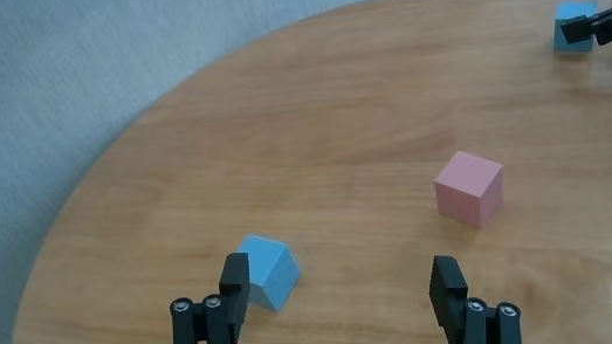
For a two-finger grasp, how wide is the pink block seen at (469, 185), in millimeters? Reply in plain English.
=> In reality, the pink block seen at (469, 185) is 46 millimeters wide.
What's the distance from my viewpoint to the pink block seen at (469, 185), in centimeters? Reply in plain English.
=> Measured from the camera, the pink block seen at (469, 185) is 27.1 centimeters away.
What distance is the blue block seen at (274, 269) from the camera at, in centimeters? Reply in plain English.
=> The distance between the lens and the blue block seen at (274, 269) is 26.7 centimeters.
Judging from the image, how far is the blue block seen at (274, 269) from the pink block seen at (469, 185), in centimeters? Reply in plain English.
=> The distance of the blue block seen at (274, 269) from the pink block seen at (469, 185) is about 12.5 centimeters.
